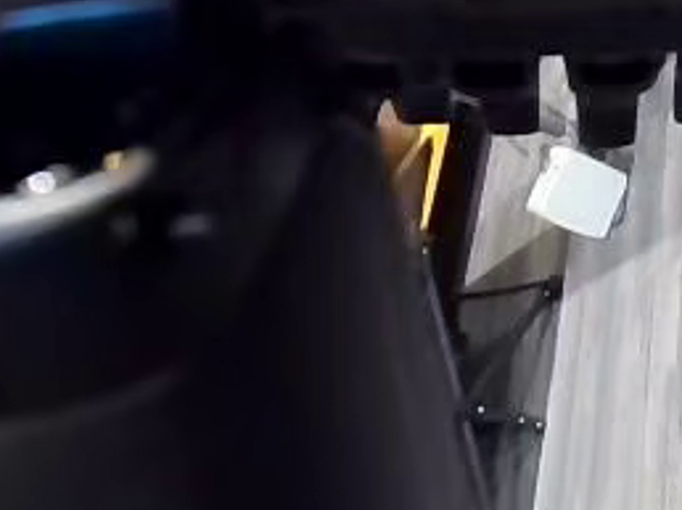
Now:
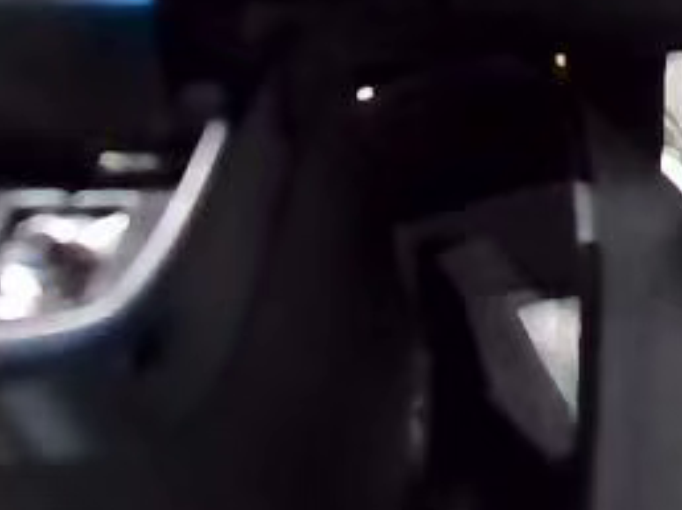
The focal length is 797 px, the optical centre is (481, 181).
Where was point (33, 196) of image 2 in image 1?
moved
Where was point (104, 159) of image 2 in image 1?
moved
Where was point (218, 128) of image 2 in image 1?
moved
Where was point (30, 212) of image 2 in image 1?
moved
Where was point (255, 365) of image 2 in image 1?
on the gripper
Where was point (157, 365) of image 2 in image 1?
on the gripper
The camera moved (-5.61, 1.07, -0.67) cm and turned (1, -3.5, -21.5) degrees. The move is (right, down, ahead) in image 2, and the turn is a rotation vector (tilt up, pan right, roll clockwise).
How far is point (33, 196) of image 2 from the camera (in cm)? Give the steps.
Same point in image 1: it moved, so can't triangulate
Depth ~ 5.5 cm
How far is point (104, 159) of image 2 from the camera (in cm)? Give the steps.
Same point in image 1: it moved, so can't triangulate
Depth ~ 5.8 cm
